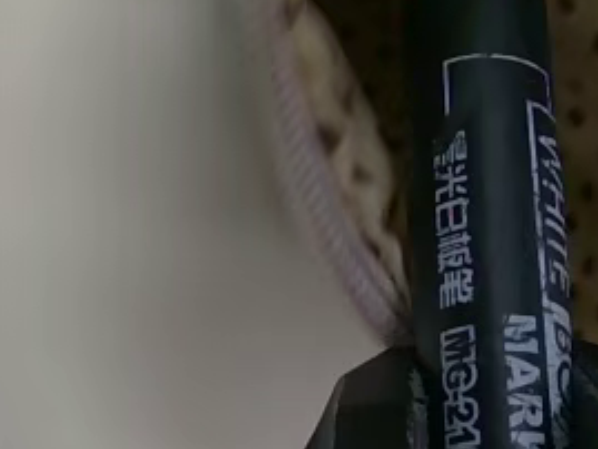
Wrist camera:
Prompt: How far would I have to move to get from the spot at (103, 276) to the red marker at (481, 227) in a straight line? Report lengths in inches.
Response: roughly 3.3 inches

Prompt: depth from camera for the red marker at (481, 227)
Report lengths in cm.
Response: Roughly 9.4 centimeters from the viewpoint.

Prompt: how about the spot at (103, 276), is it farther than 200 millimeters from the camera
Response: No

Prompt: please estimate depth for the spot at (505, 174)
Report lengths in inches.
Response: Close to 3.8 inches.

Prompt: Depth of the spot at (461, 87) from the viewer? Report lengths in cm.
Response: 10.3 centimeters, roughly.

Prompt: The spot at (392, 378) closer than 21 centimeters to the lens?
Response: Yes

